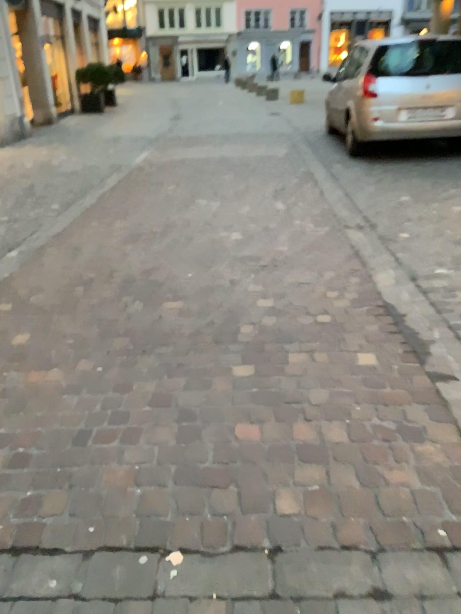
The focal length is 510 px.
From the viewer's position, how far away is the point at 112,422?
2.07 m

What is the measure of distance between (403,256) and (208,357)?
1.95 m

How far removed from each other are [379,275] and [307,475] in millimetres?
1997

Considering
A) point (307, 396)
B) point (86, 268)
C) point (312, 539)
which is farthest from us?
point (86, 268)

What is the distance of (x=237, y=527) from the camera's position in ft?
5.14

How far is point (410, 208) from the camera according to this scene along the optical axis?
478cm

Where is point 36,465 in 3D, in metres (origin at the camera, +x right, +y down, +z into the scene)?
(-0.71, 0.60, 1.86)

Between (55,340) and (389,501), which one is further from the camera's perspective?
(55,340)

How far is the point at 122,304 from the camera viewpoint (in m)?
3.14

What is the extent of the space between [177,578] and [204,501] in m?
0.28

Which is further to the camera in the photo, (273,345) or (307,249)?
(307,249)

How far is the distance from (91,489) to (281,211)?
3536 mm

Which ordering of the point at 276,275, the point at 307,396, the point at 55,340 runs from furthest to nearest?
1. the point at 276,275
2. the point at 55,340
3. the point at 307,396

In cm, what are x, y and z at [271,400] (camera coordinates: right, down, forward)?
(18, 43, 217)

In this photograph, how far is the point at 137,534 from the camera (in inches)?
61.3

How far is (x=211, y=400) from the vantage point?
218 cm

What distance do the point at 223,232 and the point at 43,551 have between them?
3.16 m

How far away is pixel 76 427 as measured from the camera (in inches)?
80.7

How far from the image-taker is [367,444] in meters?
1.89

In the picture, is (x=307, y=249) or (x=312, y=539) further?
(x=307, y=249)

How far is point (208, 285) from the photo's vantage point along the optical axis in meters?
3.37

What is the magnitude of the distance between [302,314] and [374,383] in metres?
0.76

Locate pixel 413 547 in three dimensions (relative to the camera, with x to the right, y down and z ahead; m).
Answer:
(0.53, 0.72, 1.49)
